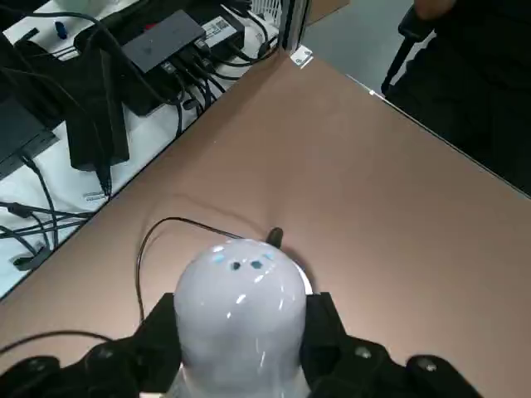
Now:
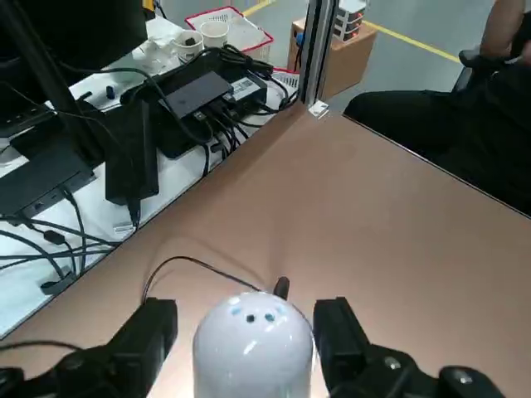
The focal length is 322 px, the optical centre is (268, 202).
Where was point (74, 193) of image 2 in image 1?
[35, 158]
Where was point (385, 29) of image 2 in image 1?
out of view
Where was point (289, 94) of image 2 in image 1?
[270, 36]
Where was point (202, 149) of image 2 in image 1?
[174, 106]
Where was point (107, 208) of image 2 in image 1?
[75, 174]
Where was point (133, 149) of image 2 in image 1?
[95, 110]
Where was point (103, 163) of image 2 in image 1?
[63, 122]
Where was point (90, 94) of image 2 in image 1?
[36, 31]
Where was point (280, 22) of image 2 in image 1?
out of view
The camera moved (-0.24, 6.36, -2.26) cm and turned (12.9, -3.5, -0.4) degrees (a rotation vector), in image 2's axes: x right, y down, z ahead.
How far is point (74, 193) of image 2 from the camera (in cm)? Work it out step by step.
Same point in image 1: (35, 158)
Lens distortion: small
Corrected for the turn = (35, 158) rotated by (-12.9, 3.5, 0.4) degrees = (65, 230)
Disparity in y = 230 - 193 = 37 px
Pixels from centre = 230 - 202 = 28 px
Depth = (focal length * move down - pixels from centre * move ahead) / disparity = (322 * 6.36 - 28 * (-2.26)) / 37 = (2047.92 - (-63.28)) / 37 = 2111.2 / 37 = 57.1 cm
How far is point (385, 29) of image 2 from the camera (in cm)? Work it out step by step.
Same point in image 1: out of view, so can't triangulate
Depth: about 223.8 cm
